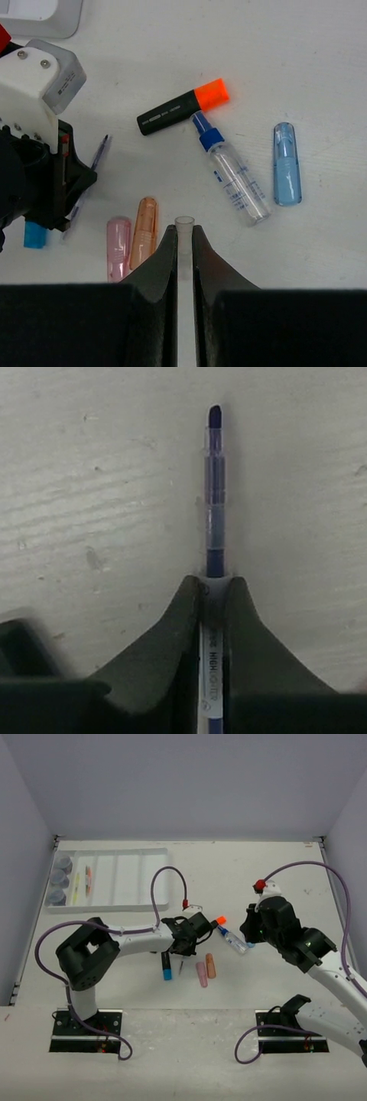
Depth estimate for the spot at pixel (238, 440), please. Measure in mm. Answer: 134 millimetres
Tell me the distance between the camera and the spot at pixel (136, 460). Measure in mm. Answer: 139 millimetres
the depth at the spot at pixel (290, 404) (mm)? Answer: 129 millimetres
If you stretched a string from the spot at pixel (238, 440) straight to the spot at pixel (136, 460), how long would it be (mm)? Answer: 27 millimetres
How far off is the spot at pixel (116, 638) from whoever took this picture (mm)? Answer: 162 millimetres
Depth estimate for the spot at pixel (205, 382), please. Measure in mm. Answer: 129 millimetres
